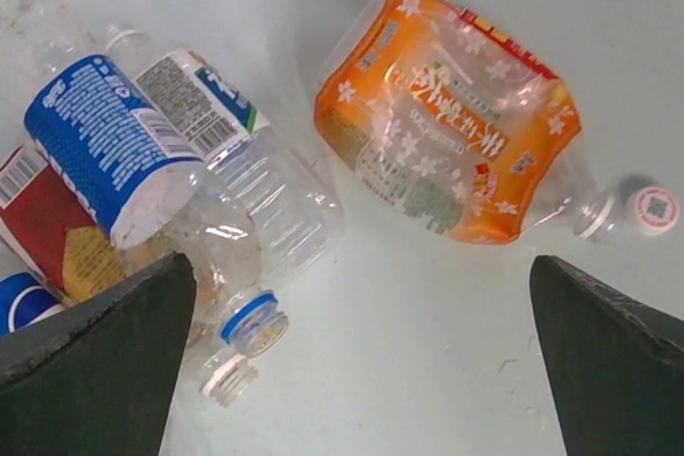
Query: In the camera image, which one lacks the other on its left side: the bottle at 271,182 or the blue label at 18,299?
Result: the blue label
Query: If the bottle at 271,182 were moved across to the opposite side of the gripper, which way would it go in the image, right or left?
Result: right
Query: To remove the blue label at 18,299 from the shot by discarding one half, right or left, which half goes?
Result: left
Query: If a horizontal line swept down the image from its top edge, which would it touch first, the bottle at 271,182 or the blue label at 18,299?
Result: the bottle
